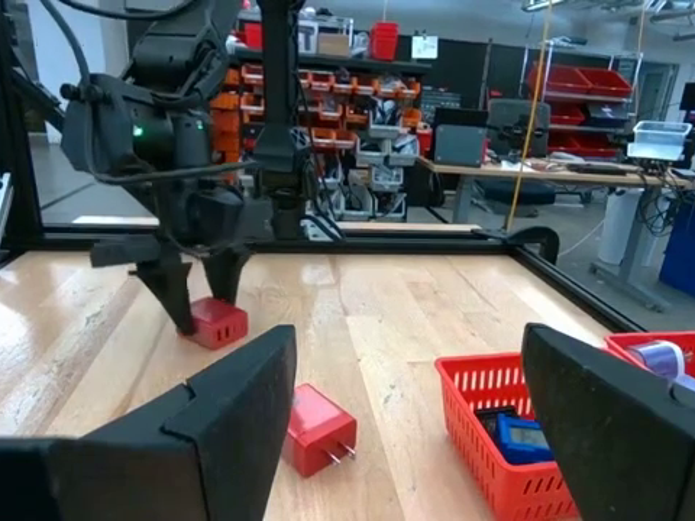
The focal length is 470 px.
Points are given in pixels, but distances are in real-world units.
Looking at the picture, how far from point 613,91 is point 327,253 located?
4056 millimetres

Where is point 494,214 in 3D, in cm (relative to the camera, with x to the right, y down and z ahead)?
(106.8, -33.0, 335.6)

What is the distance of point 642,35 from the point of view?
424.1 cm

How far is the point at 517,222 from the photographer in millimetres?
3560

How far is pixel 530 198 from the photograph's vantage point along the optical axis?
308.3 centimetres

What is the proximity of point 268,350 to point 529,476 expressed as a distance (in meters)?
0.228

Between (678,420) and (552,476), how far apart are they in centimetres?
23.4

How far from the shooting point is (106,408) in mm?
364

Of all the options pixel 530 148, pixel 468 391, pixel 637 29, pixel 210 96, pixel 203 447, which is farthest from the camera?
pixel 637 29

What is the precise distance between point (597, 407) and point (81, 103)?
40.6 cm

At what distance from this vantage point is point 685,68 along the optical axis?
4.339 metres

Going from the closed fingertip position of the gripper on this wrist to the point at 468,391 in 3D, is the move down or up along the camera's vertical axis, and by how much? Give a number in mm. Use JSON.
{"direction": "down", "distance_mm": 81}

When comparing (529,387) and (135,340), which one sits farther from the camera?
(135,340)

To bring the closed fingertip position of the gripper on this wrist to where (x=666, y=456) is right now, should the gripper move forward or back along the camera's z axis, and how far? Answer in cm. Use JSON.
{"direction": "back", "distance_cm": 4.8}

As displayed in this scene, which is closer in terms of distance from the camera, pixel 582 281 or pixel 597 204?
pixel 582 281

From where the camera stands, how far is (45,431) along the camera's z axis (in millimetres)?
336

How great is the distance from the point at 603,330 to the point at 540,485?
0.332 meters

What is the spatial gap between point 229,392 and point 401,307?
50.0 centimetres

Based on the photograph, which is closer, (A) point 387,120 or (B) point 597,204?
(A) point 387,120

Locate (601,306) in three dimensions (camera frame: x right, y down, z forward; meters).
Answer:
(0.312, 0.056, 0.560)

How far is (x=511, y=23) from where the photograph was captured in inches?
160.38

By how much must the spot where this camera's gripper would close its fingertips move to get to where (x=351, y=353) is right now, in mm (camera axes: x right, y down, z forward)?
(-10, 72, 348)

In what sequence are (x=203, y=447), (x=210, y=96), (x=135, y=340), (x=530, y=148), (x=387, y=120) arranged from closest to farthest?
1. (x=203, y=447)
2. (x=210, y=96)
3. (x=135, y=340)
4. (x=387, y=120)
5. (x=530, y=148)

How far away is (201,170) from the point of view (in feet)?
1.377

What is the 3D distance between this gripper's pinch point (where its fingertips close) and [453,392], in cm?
23.2

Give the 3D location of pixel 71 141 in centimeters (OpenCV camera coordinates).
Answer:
(-21.5, -9.3, 37.0)

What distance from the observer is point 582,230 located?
12.449 feet
